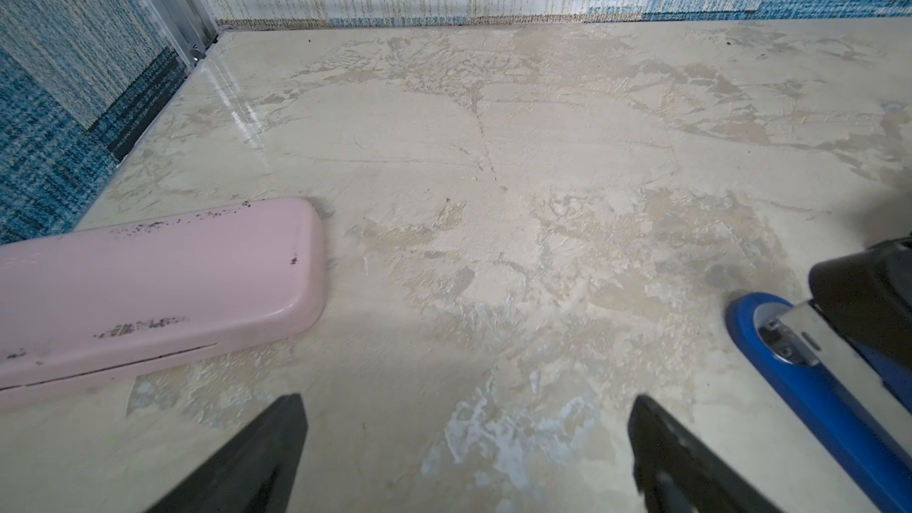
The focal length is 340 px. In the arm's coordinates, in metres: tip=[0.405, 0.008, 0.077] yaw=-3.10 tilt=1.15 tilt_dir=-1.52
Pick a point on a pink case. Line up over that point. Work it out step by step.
Pink case: at (156, 290)
Where the gripper would land: (460, 450)
Offset right in the image ~ -0.136 m
Offset up in the image ~ 0.054 m
Image right, in the arm's axes = (cos(yaw), sin(yaw)) = (cos(-3.10), sin(-3.10)) = (-0.999, -0.042)
Image up, in the arm's axes = (-sin(yaw), cos(yaw)) = (0.042, -0.999)
Move = offset right * image right + offset up * image up = -0.136 * (-0.999, -0.042) + 0.054 * (0.042, -0.999) = (0.138, -0.048) m
Target = tip + move = (0.405, 0.008) + (0.138, -0.048) = (0.543, -0.040) m
Length of the move = sqrt(0.138**2 + (-0.048)**2) = 0.146 m
Lined up to begin with (within 0.02 m)? 0.146 >= 0.02, so no
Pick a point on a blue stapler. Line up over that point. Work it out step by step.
Blue stapler: at (855, 373)
Where the gripper would land: (460, 450)
Offset right in the image ~ 0.156 m
Offset up in the image ~ 0.020 m
Image right, in the arm's axes = (cos(yaw), sin(yaw)) = (cos(-3.10), sin(-3.10)) = (-0.999, -0.042)
Image up, in the arm's axes = (-sin(yaw), cos(yaw)) = (0.042, -0.999)
Move = offset right * image right + offset up * image up = 0.156 * (-0.999, -0.042) + 0.020 * (0.042, -0.999) = (-0.155, -0.027) m
Target = tip + move = (0.405, 0.008) + (-0.155, -0.027) = (0.250, -0.019) m
Length of the move = sqrt((-0.155)**2 + (-0.027)**2) = 0.157 m
Lined up to begin with (within 0.02 m)? 0.157 >= 0.02, so no
